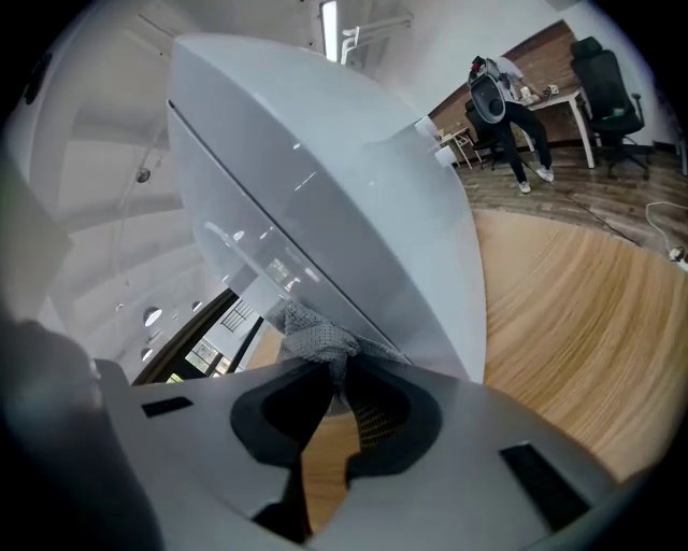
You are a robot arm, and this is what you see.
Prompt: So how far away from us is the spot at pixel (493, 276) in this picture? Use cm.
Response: 15.4 cm, roughly.

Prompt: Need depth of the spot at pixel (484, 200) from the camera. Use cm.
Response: It's roughly 154.9 cm from the lens.

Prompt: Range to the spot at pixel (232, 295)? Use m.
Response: 0.751 m or so.

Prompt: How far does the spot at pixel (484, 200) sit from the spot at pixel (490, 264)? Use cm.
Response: roughly 227.9 cm

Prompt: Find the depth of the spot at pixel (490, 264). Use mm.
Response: Looks like 168 mm.

